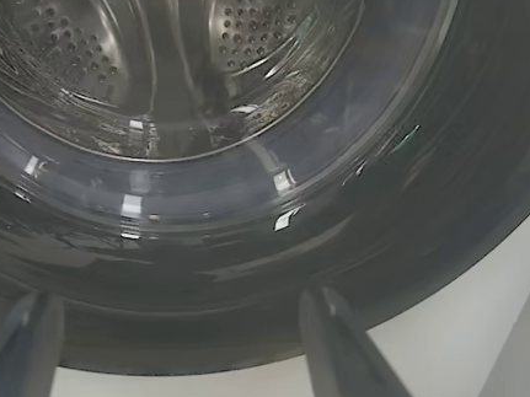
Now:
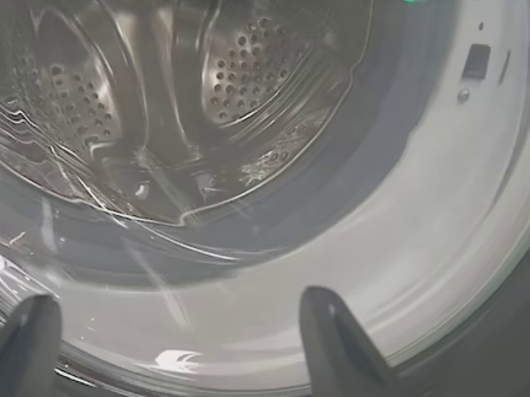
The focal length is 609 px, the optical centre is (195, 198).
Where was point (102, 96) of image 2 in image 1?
[107, 48]
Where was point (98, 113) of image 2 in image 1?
[103, 67]
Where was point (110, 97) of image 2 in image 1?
[115, 49]
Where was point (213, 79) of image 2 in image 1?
[220, 27]
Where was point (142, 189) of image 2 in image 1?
[152, 136]
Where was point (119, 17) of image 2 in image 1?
out of view
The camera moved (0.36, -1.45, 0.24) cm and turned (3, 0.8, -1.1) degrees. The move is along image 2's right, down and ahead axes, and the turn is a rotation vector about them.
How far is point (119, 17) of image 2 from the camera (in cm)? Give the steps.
In image 1: out of view, so can't triangulate
Depth by eye: about 34.1 cm
